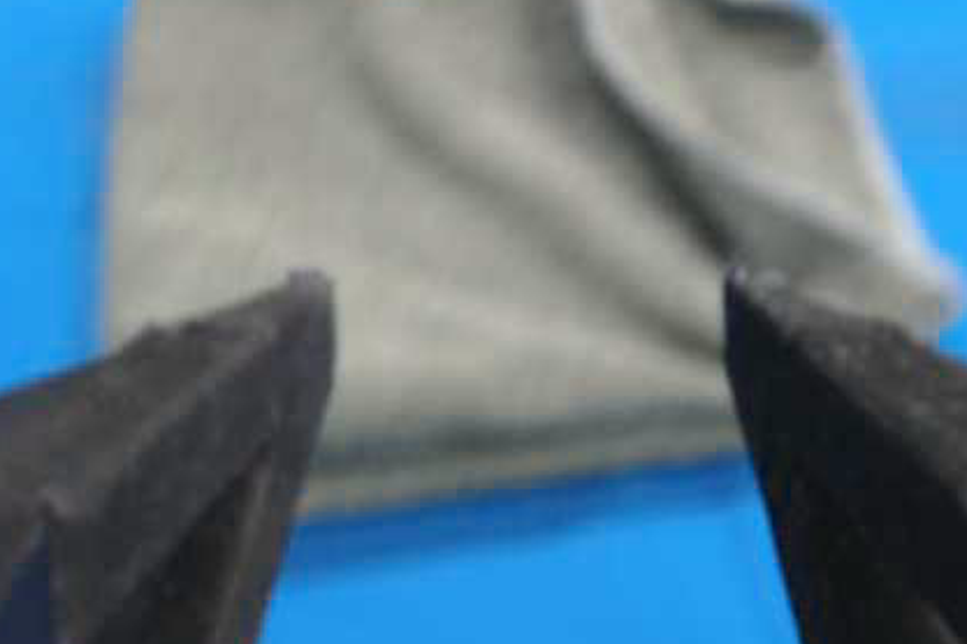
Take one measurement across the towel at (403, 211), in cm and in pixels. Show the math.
Real size ≈ 24.2 cm
Edge pixels: (104, 258), (881, 138)
Apparent size = √((881 − 104)² + (258 − 138)²) = 786 px
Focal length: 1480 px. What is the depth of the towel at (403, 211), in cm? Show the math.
Distance from the camera = focal length × real size ÷ apparent size = 1480 × 24.2 ÷ 786 = 45.6 cm
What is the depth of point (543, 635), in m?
0.356
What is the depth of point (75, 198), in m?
0.476
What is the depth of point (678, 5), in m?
0.519
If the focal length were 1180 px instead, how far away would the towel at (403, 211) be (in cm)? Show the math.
Distance from the camera = focal length × real size ÷ apparent size = 1180 × 24.2 ÷ 786 = 36.3 cm
